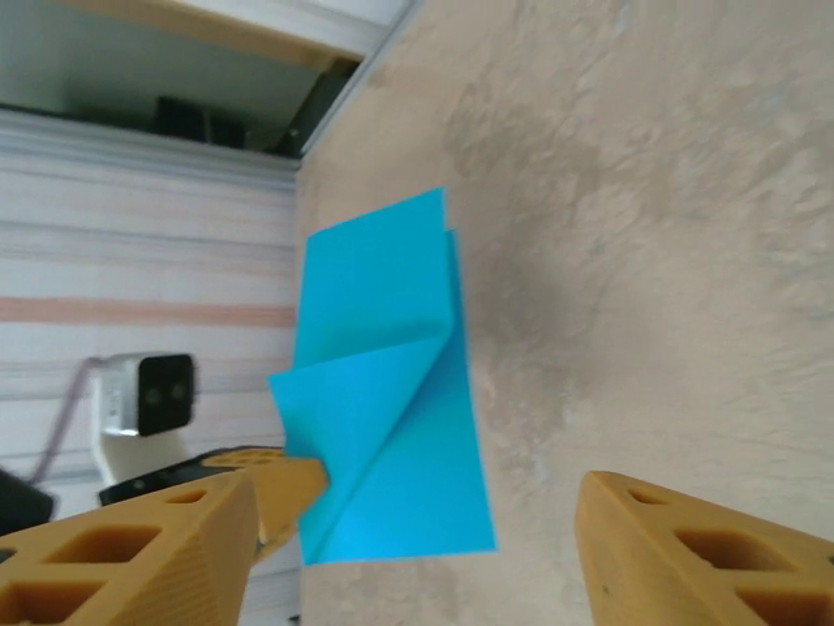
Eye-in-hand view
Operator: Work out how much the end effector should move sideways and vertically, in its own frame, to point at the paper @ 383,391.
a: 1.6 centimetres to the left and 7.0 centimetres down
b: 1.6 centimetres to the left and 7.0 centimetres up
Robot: a
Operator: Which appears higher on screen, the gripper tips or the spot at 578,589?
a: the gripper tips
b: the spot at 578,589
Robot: a
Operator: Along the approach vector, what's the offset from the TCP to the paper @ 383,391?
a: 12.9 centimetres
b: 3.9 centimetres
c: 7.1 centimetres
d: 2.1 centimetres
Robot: a
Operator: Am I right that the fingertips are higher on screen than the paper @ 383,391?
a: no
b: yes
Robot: a
